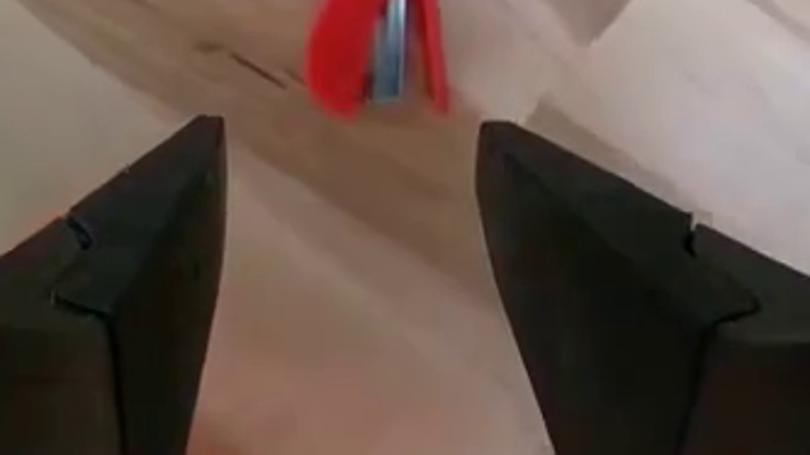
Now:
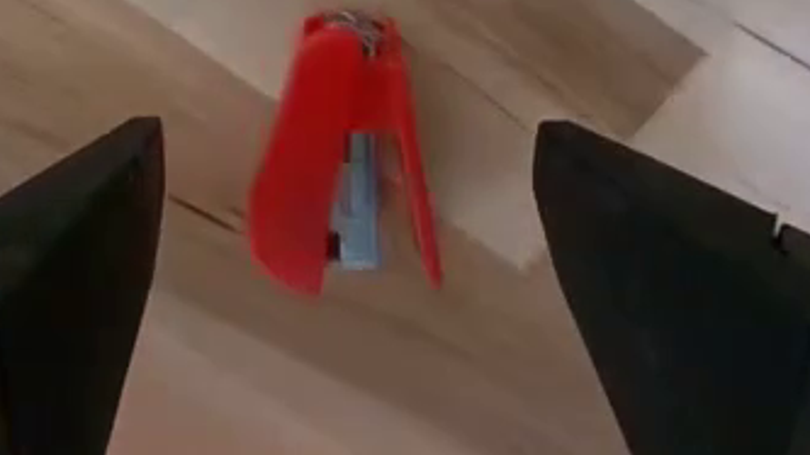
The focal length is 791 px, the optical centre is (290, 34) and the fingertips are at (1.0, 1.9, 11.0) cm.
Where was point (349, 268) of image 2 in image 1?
[380, 103]
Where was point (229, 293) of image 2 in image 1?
[284, 142]
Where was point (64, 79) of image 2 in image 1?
out of view
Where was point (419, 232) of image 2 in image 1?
[433, 92]
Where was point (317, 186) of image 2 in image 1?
[360, 38]
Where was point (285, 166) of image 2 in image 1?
[333, 28]
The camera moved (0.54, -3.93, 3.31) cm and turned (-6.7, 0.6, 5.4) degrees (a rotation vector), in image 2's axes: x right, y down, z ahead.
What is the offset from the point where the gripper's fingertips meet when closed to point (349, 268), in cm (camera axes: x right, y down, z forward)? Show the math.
Match in image 1: (380, 103)
Lens distortion: small
Corrected for the turn = (380, 103) rotated by (6.7, -0.6, -5.4) degrees = (373, 2)
Disparity in y = 2 − 268 = -266 px
Pixels from centre = 2 − 34 = -32 px
Depth = (focal length × move down − pixels from centre × move ahead) ÷ disparity = (791 × (-3.93) − (-32) × 3.31) ÷ (-266) = (-3108.63 − (-105.92)) ÷ (-266) = -3002.71 ÷ (-266) = 11.3 cm
Right of the camera = (x − centre x) × depth ÷ focal length = (349 − 290) × 11.3 ÷ 791 = 0.8 cm
Down from the camera = (y − centre y) × depth ÷ focal length = (268 − 34) × 11.3 ÷ 791 = 3.3 cm
From the fingertips = (right, down, depth) − fingertips = (0.8, 3.3, 11.3) − (1.0, 1.9, 11.0) = (-0.2, 1.4, 0.3) cm
Between the fingers? maybe
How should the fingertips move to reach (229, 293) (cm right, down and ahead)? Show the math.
Match in image 1: (284, 142)
Lens distortion: small
Corrected for the turn = (284, 142) rotated by (6.7, -0.6, -5.4) degrees = (282, 49)
Disparity in y = 49 − 293 = -244 px
Pixels from centre = 49 − 34 = 15 px
Depth = (focal length × move down − pixels from centre × move ahead) ÷ disparity = (791 × (-3.93) − 15 × 3.31) ÷ (-244) = (-3108.63 − 49.65) ÷ (-244) = -3158.28 ÷ (-244) = 12.9 cm
Right of the camera = (x − centre x) × depth ÷ focal length = (229 − 290) × 12.9 ÷ 791 = -1.0 cm
Down from the camera = (y − centre y) × depth ÷ focal length = (293 − 34) × 12.9 ÷ 791 = 4.2 cm
From the fingertips = (right, down, depth) − fingertips = (-1.0, 4.2, 12.9) − (1.0, 1.9, 11.0) = (-2.0, 2.3, 1.9) cm
Between the fingers? no
